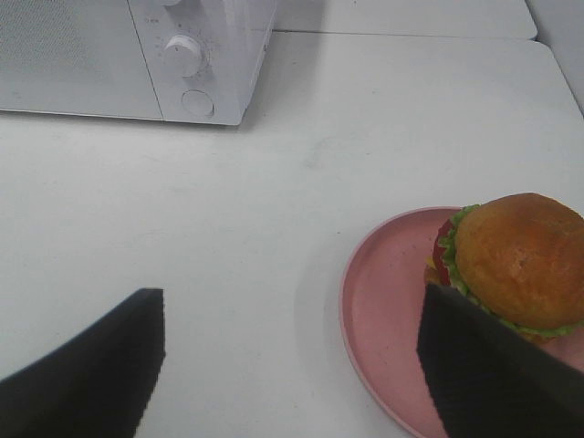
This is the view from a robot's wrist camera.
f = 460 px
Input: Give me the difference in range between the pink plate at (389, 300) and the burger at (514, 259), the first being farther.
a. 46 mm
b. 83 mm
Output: b
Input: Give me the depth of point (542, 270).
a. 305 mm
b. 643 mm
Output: a
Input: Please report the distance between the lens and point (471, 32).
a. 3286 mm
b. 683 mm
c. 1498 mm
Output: b
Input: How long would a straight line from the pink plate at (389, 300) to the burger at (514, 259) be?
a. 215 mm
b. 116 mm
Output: b
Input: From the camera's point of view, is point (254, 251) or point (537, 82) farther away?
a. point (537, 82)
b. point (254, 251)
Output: a
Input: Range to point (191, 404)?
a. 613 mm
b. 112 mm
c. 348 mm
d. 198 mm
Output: c
